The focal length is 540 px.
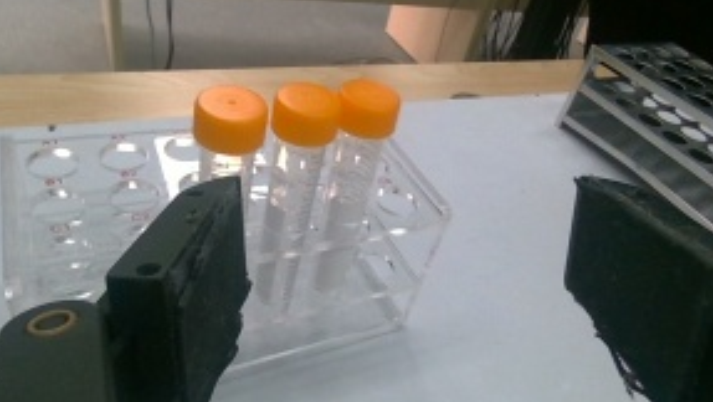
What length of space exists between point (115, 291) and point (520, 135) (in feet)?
1.33

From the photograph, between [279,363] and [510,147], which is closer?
[279,363]

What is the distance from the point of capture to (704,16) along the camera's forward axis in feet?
3.66

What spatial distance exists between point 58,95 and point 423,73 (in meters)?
0.32

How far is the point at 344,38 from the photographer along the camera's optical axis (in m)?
2.23

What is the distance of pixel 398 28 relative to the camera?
2.29 m

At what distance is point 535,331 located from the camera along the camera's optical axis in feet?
0.90

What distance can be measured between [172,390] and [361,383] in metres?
0.17

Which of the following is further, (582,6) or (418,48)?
(418,48)

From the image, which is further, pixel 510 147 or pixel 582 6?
pixel 582 6

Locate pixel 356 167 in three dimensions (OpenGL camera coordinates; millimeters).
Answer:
(0, 11, -185)

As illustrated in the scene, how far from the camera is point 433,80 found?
0.53 meters

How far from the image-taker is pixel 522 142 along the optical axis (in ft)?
1.40

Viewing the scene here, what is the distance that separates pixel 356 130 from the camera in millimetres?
172

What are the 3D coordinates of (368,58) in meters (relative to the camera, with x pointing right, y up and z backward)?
(0.049, 0.563, -2.135)

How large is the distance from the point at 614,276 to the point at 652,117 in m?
0.37

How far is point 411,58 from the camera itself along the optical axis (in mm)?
2221

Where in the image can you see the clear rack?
(78, 234)
